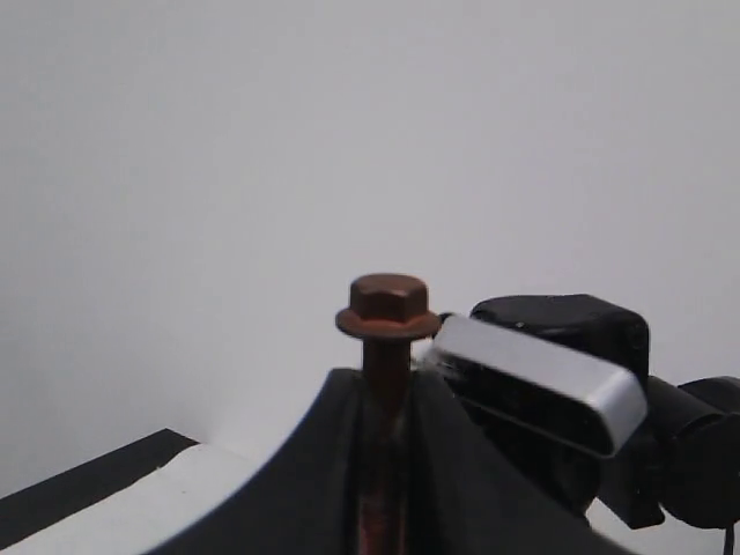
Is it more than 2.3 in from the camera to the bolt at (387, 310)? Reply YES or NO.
YES

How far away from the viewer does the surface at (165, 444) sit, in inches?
Estimated at 31.0 in.

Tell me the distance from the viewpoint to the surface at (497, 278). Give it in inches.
That's 24.5 in.

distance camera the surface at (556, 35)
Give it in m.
The depth is 0.570 m.

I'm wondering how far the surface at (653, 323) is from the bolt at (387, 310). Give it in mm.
My estimate is 547 mm.

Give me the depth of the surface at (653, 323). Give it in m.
Estimated at 0.573 m.

